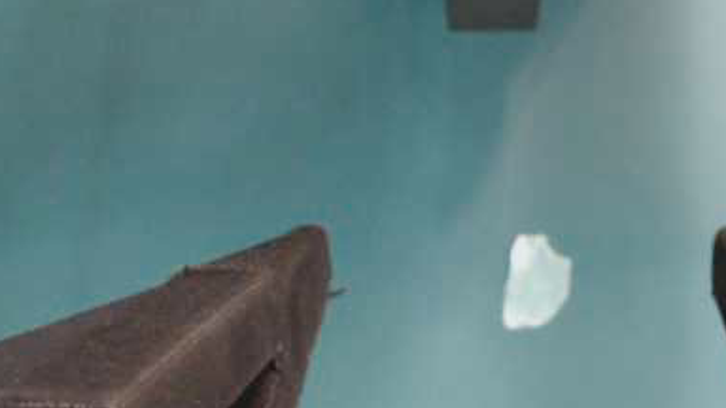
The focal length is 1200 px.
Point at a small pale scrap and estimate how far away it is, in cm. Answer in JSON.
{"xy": [537, 282], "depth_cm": 22.9}
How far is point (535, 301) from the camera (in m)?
0.228
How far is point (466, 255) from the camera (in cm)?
22.9
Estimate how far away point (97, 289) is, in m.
0.224
